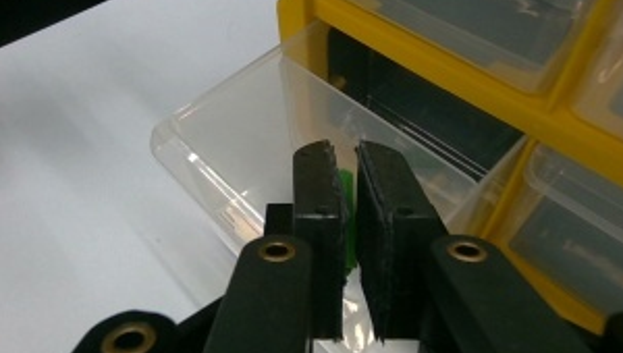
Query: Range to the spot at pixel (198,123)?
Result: roughly 20.3 centimetres
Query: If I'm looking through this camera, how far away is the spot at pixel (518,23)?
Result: roughly 15.6 centimetres
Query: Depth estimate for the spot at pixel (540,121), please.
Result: roughly 16.5 centimetres
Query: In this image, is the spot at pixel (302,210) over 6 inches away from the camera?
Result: no
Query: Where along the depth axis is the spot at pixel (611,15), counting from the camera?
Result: roughly 13.1 centimetres
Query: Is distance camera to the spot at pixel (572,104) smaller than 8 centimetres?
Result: no
